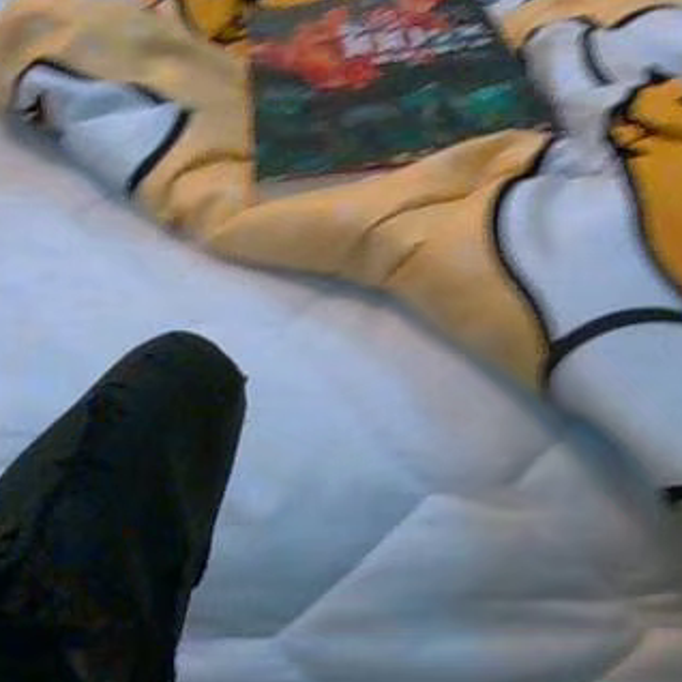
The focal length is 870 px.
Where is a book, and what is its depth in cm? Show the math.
Pixel: (387, 80)
Edge pixels: (251, 103), (510, 53)
Apparent size = sqrt((510 - 251)^2 + (103 - 53)^2) = 264 px
True size ≈ 13.5 cm
Depth = focal length * true size / apparent size = 870 * 13.5 / 264 = 44.5 cm
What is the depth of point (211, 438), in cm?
9.1
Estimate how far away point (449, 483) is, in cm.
33.3
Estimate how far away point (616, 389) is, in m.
0.29
